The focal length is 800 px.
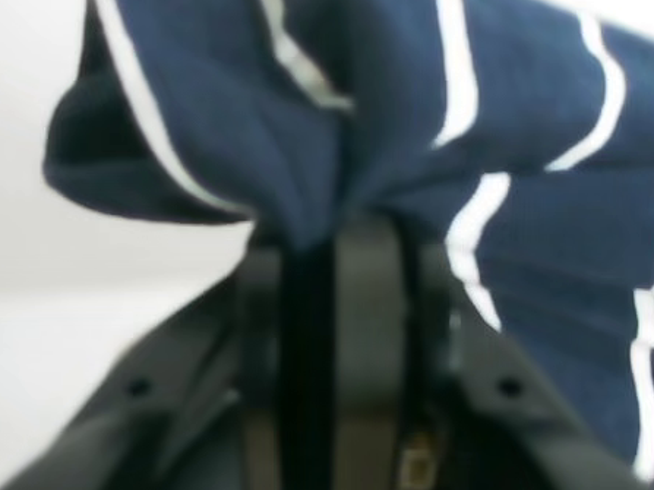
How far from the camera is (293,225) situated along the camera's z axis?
111 mm

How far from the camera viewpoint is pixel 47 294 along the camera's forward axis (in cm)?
65.6

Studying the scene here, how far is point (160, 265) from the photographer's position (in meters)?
0.633

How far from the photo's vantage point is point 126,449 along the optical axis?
0.076 meters
